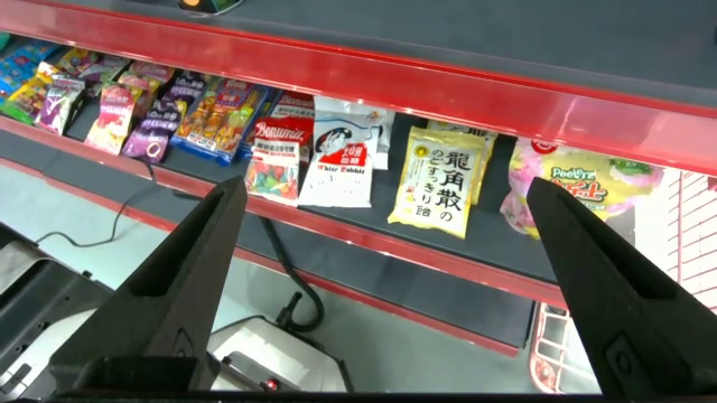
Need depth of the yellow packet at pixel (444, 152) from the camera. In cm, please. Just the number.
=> 65
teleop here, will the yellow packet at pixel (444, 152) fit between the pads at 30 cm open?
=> yes
